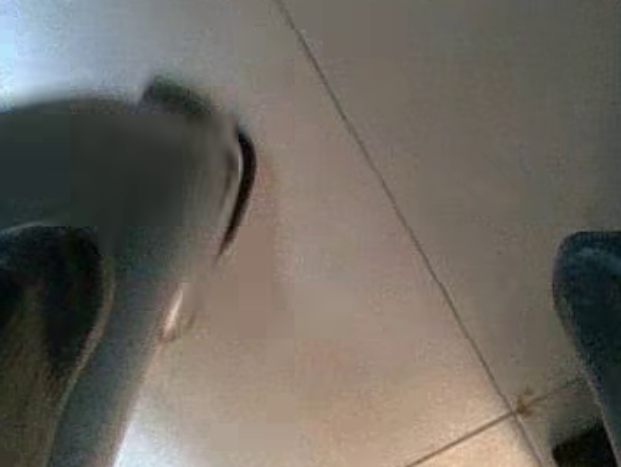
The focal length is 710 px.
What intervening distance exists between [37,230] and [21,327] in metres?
0.02

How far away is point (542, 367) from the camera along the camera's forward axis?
69.1 cm

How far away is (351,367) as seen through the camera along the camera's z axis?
0.69m

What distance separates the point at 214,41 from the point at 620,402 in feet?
1.83

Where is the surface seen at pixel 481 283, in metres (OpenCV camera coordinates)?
(0.158, 0.045, 0.665)

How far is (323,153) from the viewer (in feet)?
2.05

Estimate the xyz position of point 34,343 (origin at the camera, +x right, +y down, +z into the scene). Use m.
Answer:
(-0.030, 0.012, 0.078)

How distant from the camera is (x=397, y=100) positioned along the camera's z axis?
0.61m

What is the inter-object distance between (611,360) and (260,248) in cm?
56.4

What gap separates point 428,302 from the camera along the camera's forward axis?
670 mm

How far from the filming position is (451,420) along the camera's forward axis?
0.70m

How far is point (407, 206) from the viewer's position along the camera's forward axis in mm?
641

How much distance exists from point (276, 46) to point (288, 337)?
0.880 feet

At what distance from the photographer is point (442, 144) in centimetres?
62.6

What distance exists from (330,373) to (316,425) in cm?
5.7

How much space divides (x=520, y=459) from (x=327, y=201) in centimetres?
32.5

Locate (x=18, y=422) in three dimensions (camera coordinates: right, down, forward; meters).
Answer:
(-0.031, 0.020, 0.076)

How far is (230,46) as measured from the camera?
601mm
